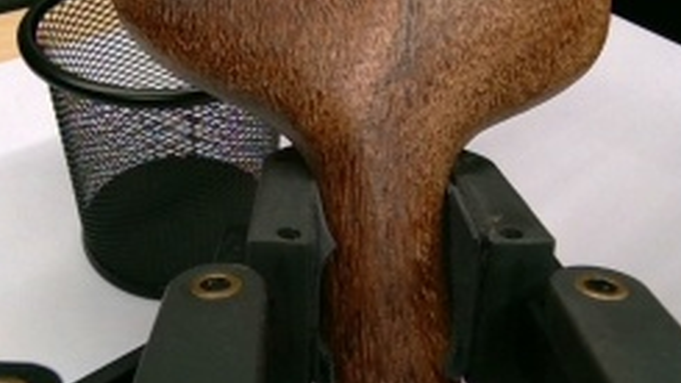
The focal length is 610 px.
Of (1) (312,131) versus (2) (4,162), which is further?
(2) (4,162)

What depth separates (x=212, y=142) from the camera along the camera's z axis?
194 mm

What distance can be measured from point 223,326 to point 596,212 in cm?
28.3

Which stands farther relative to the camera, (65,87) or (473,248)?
(65,87)

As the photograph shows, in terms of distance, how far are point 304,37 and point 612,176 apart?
291 mm

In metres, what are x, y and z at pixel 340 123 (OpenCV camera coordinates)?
(0.000, -0.009, 0.084)

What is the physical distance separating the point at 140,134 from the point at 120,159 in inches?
0.59

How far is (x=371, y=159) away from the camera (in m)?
0.082

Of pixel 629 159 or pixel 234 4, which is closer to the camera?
pixel 234 4

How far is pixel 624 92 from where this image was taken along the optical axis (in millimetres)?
398

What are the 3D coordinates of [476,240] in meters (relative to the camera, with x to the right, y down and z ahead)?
(0.016, 0.006, 0.072)

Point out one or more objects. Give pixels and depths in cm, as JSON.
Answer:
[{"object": "brush", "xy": [376, 129], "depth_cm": 8.3}]

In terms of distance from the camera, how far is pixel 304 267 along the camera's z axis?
0.069 meters

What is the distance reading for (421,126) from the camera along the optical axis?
84mm

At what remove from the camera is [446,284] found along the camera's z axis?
3.21 inches

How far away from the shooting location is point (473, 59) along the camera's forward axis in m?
0.086

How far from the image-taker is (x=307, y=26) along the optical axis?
86mm

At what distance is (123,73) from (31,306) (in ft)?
0.320
